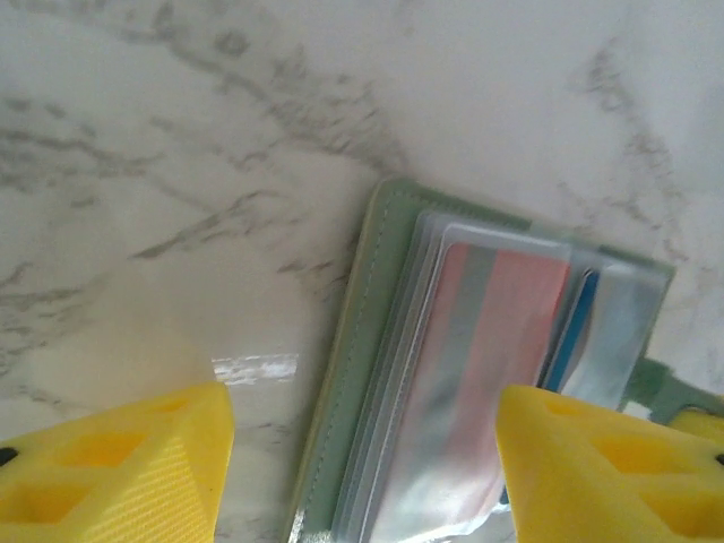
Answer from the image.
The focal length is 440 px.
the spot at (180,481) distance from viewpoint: 2.8 inches.
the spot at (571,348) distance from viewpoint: 5.7 inches.
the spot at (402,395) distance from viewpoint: 4.3 inches.
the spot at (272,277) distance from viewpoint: 3.7 inches.
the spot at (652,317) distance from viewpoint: 6.8 inches.
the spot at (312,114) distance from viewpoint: 3.5 inches.
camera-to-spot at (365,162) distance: 3.9 inches.
